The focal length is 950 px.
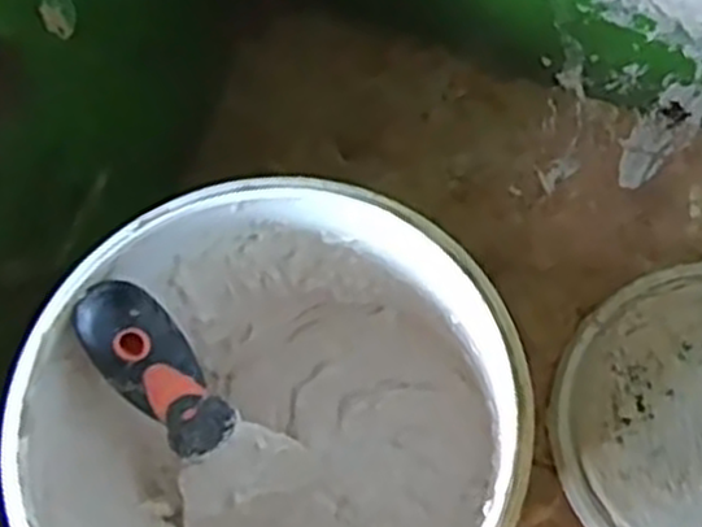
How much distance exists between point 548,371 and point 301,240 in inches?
7.03

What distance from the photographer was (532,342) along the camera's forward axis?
0.529 metres

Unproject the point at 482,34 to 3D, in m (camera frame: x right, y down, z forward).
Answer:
(0.078, -0.136, 0.563)

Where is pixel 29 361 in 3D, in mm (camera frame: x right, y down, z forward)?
(-113, 35, 357)

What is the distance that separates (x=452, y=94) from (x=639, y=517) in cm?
26.8

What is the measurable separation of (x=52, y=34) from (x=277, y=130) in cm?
18.8

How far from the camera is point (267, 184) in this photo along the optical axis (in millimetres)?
370

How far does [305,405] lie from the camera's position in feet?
1.737

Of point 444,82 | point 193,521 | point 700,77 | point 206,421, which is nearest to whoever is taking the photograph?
point 206,421

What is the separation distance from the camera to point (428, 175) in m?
0.564

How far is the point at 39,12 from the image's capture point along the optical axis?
399mm

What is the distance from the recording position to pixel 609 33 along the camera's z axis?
1.697 ft

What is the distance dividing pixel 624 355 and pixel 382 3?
0.251 meters

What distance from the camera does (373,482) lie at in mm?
514

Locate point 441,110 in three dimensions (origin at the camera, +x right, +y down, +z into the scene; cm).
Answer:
(5.5, -9.2, 57.3)

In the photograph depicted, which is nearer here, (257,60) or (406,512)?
(406,512)

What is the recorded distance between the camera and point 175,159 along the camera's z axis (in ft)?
1.828

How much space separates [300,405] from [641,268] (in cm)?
20.8

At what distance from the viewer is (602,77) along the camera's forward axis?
1.832 ft

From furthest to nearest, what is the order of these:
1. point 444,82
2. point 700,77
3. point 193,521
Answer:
point 444,82
point 700,77
point 193,521

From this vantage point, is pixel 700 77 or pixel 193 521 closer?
pixel 193 521

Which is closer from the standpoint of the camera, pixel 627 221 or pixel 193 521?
pixel 193 521

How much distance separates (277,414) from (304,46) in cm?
22.0
